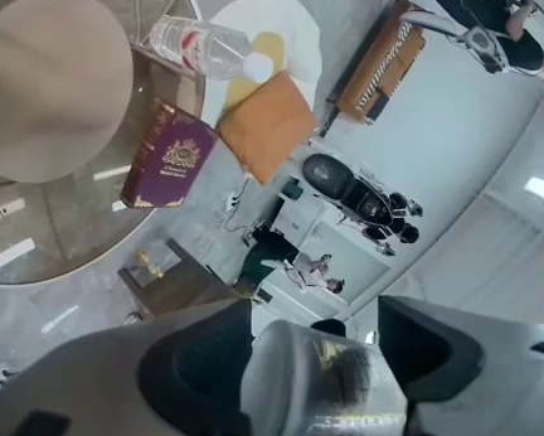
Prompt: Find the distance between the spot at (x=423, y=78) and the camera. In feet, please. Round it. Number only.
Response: 6

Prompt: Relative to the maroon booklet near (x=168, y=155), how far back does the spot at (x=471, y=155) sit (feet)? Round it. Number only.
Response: 5

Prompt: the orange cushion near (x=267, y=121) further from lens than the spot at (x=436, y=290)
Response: No.

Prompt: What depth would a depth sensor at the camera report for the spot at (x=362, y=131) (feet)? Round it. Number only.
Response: 8

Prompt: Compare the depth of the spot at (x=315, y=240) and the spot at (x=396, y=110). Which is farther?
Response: spot at (x=315, y=240)

